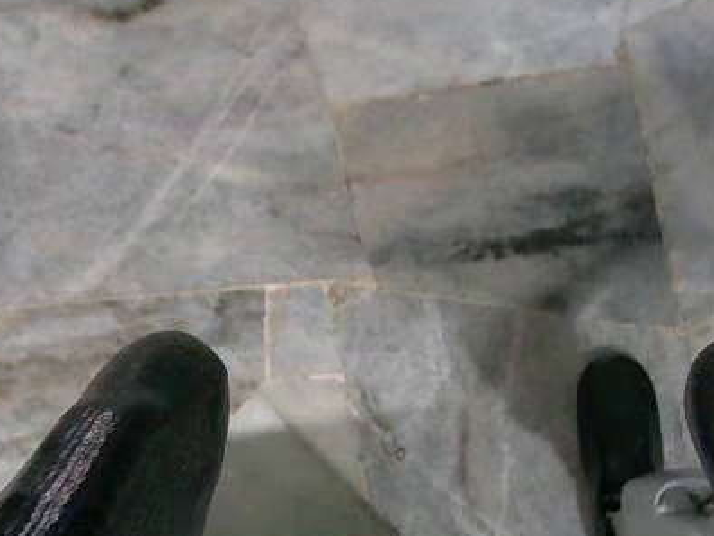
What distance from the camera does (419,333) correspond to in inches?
26.34

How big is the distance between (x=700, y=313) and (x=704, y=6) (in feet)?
0.878

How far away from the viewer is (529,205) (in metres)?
0.653

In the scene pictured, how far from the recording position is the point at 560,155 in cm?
64.9

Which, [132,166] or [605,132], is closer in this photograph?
[605,132]

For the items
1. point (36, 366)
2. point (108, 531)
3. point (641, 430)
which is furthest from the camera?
point (36, 366)

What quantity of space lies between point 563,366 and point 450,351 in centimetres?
10.3

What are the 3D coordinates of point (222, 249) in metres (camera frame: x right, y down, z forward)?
(-0.129, -0.017, 0.723)

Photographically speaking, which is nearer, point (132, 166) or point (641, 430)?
point (641, 430)

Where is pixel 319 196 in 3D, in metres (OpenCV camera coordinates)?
(-0.034, -0.067, 0.701)

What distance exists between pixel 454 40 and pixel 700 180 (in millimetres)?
254

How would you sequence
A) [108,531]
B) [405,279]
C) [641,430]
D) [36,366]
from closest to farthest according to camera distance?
[108,531] → [641,430] → [405,279] → [36,366]

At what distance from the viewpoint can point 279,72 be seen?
71.7 centimetres

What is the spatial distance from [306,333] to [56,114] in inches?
13.75

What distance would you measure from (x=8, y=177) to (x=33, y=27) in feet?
0.511

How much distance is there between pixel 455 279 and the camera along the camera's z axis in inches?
26.15

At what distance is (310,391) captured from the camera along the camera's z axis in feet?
2.273

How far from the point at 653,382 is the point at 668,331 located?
4.6 centimetres

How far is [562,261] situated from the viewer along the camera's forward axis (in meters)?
0.642

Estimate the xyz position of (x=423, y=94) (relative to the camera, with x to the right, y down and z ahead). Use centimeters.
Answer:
(6.3, -16.0, 68.2)

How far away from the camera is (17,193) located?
0.787 m

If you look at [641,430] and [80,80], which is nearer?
[641,430]

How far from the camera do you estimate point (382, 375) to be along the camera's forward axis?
0.676 meters
